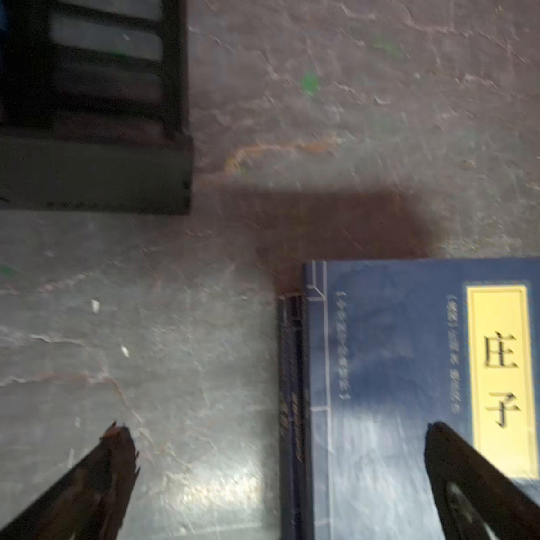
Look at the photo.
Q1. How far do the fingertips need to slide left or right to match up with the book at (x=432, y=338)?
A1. 3.2 inches to the right

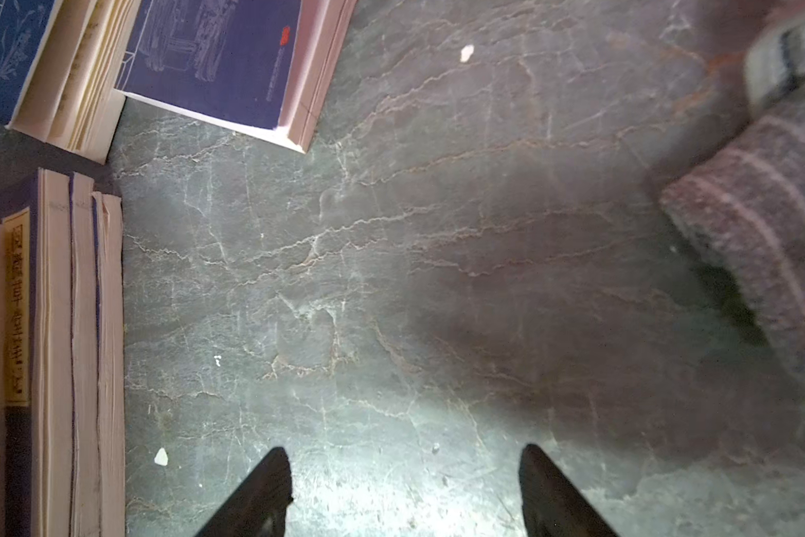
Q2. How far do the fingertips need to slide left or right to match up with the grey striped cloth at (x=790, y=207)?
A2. 4.6 inches to the right

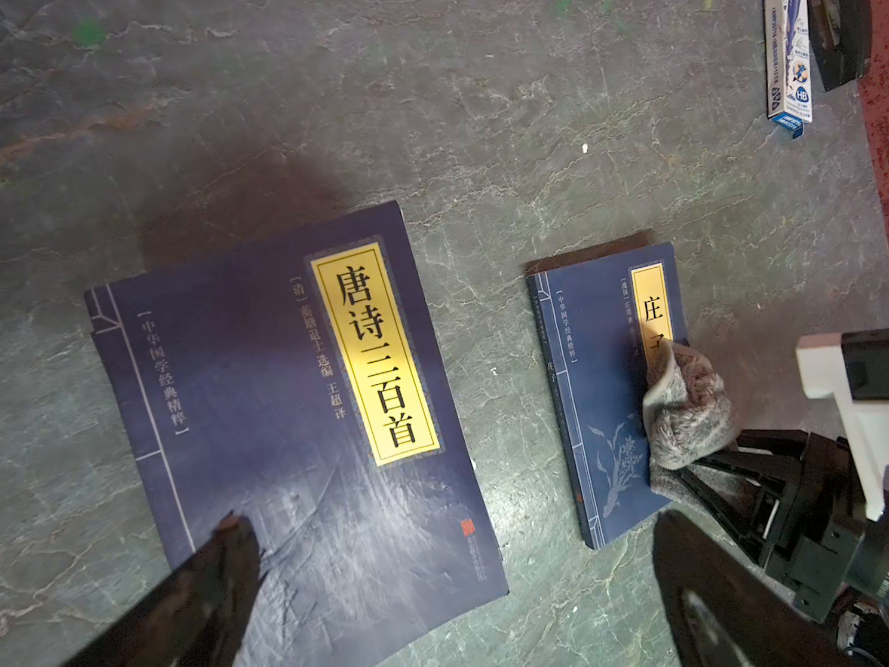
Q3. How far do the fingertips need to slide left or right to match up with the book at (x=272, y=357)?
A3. 3.1 inches to the left

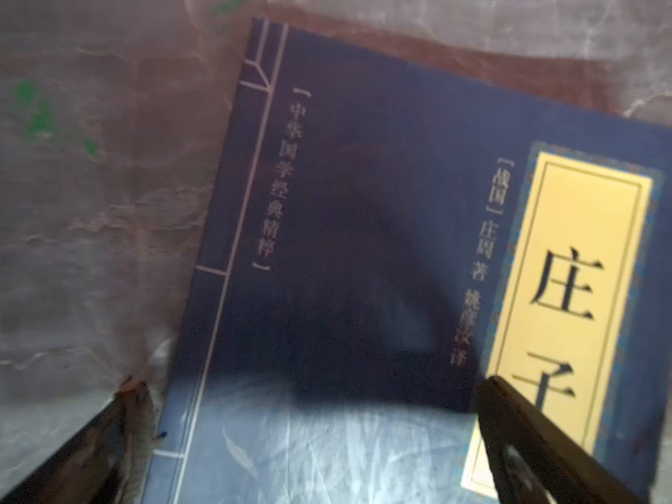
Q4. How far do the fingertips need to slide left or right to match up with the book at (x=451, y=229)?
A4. 1.6 inches to the right

